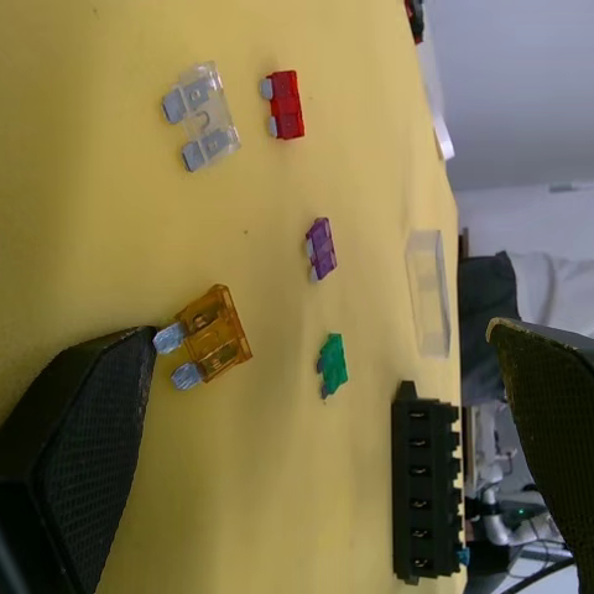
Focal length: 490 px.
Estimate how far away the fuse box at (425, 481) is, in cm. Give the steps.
Real size ≈ 3.7 cm
Opposite edges: (392, 482), (456, 481)
Apparent size = √((456 − 392)² + (482 − 481)²) = 64 px
Distance = focal length × real size / apparent size = 490 × 3.7 / 64 = 28.3 cm
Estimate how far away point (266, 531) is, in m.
0.130
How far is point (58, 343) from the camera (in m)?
0.074
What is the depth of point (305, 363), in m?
0.164
